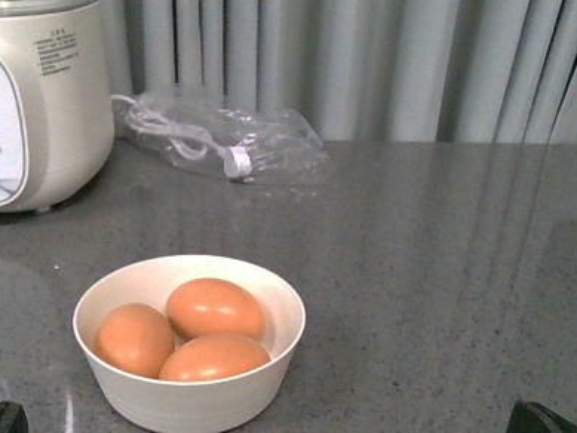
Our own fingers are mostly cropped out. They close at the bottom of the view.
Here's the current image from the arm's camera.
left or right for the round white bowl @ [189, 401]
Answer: Easy: left.
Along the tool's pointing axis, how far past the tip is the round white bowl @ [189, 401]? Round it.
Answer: Something like 13 cm.
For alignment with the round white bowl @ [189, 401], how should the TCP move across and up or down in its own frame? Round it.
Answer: It's 2 cm left and 11 cm down.
